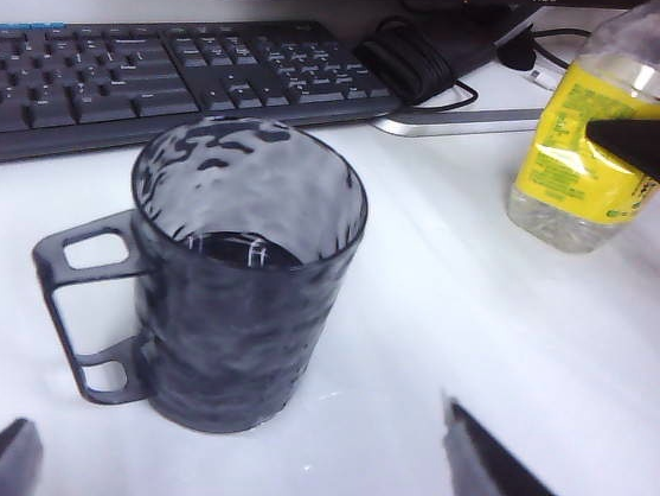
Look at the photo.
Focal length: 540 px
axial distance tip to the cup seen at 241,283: 55 millimetres
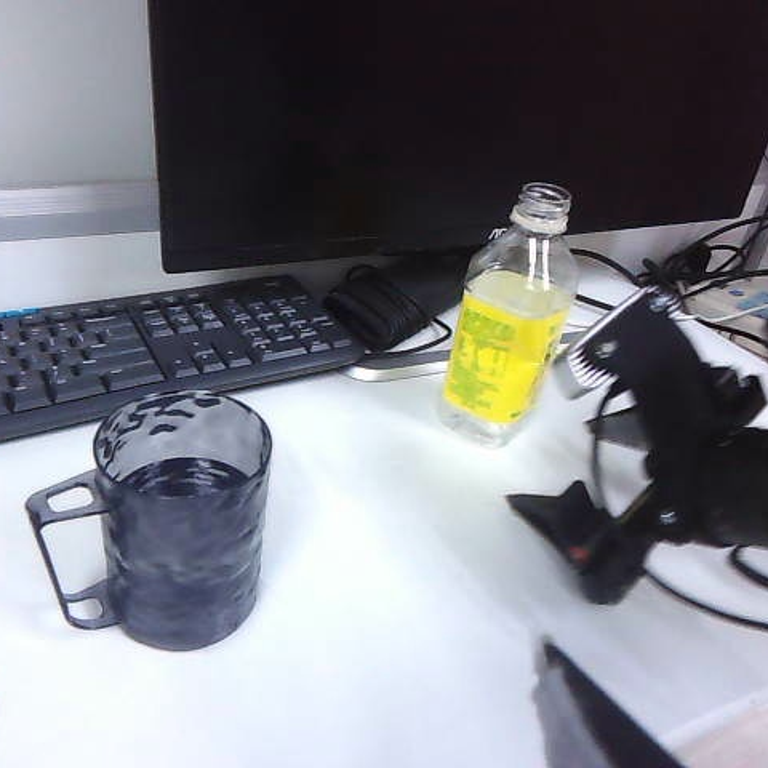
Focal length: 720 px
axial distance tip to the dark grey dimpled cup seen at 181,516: 162 millimetres
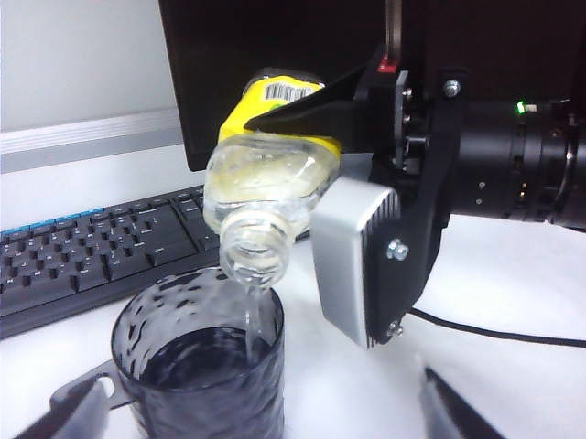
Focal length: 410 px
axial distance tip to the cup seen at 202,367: 101 millimetres
